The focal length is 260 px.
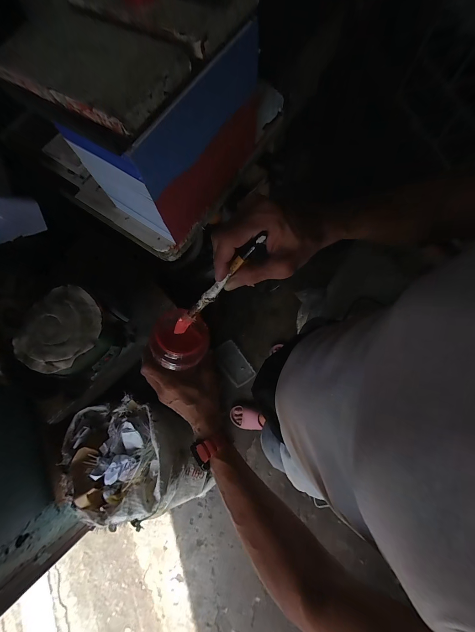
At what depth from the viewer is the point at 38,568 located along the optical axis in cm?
76.3

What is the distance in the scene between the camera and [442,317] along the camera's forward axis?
0.651 ft

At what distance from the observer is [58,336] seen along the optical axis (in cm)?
57.5

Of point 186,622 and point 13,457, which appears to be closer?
point 13,457

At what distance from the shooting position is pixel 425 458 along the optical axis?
6.54 inches

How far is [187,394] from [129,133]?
0.38 metres

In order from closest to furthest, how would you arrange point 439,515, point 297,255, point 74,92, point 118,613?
point 439,515 < point 297,255 < point 74,92 < point 118,613

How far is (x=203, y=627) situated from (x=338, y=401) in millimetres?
1652

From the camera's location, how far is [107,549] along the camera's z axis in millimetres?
1471

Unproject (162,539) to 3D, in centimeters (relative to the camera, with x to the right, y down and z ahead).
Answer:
(-37.9, 112.9, 129.8)

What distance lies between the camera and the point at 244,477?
1.113 feet

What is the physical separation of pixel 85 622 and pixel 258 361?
6.466 feet

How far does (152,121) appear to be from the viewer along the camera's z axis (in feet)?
1.26

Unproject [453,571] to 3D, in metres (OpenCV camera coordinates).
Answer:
(0.116, 0.137, 0.138)

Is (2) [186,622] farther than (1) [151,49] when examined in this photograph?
Yes

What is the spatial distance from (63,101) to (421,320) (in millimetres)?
541

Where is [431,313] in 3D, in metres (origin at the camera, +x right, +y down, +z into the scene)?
(0.159, -0.002, 0.210)

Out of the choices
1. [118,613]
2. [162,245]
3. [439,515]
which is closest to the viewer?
[439,515]

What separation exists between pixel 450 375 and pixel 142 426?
2.796ft

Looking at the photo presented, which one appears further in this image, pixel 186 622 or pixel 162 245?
pixel 186 622

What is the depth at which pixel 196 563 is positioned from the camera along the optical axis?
1.24 m

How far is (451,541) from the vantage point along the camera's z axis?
0.464 ft

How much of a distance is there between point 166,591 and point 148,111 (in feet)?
6.11
